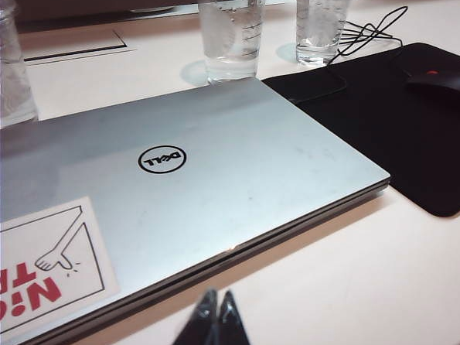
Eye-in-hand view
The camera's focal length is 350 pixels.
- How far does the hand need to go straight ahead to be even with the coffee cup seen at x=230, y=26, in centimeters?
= 37.1
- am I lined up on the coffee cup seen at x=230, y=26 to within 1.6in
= Yes
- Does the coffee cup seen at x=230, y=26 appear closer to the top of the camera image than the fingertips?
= Yes
